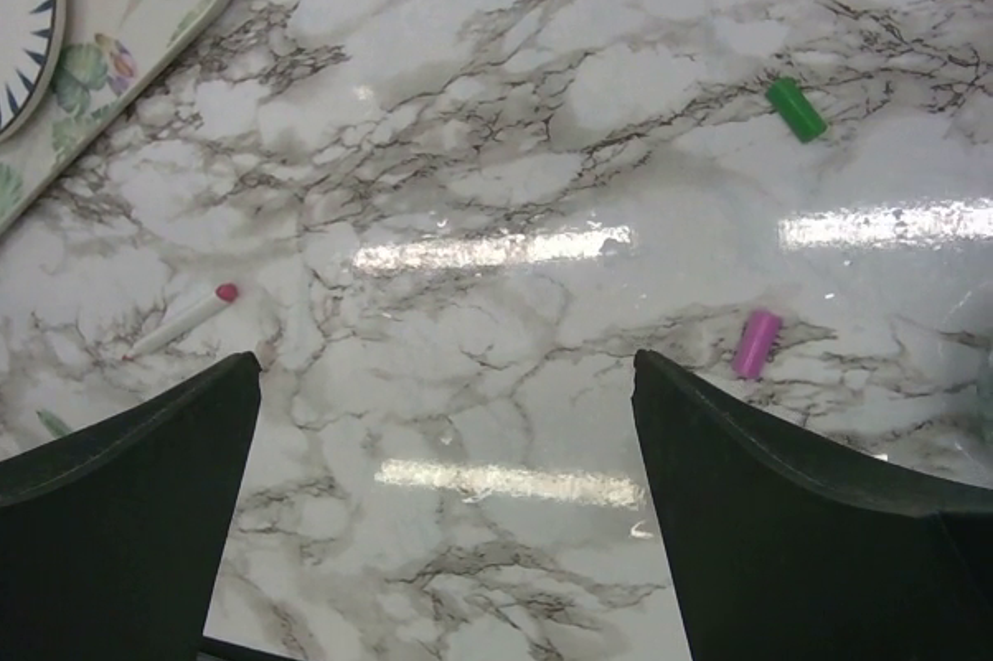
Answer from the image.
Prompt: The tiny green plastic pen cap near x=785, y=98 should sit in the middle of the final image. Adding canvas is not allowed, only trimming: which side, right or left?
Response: Left

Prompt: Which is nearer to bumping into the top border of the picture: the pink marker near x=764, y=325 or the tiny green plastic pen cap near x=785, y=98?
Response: The tiny green plastic pen cap

